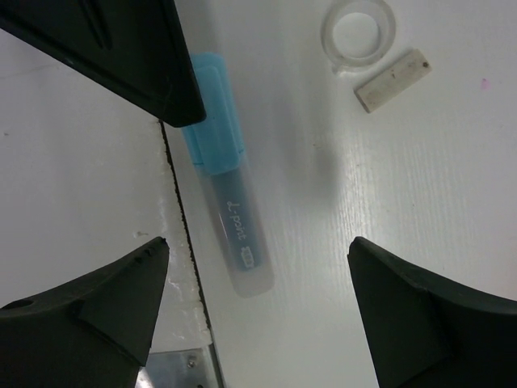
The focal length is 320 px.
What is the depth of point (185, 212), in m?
0.286
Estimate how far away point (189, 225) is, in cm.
28.8
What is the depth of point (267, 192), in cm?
27.4
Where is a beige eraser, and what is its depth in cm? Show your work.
Pixel: (414, 66)
Edge pixels: (361, 103), (425, 59)
Apparent size = √((425 − 361)² + (103 − 59)²) = 78 px
Real size ≈ 5.5 cm
Depth = focal length × real size / apparent size = 320 × 5.5 / 78 = 22.6 cm
